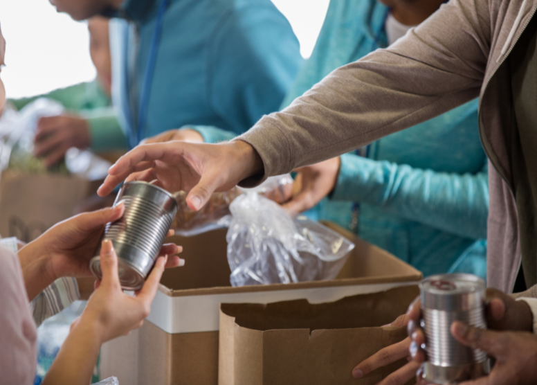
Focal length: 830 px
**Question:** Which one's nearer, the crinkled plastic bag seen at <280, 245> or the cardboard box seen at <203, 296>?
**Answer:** The cardboard box

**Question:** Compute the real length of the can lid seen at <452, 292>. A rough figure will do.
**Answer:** 7 cm

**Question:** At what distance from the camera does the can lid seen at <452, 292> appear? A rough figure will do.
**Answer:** 88 cm

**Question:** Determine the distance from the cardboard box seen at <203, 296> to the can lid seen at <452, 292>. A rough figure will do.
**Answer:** 41 cm

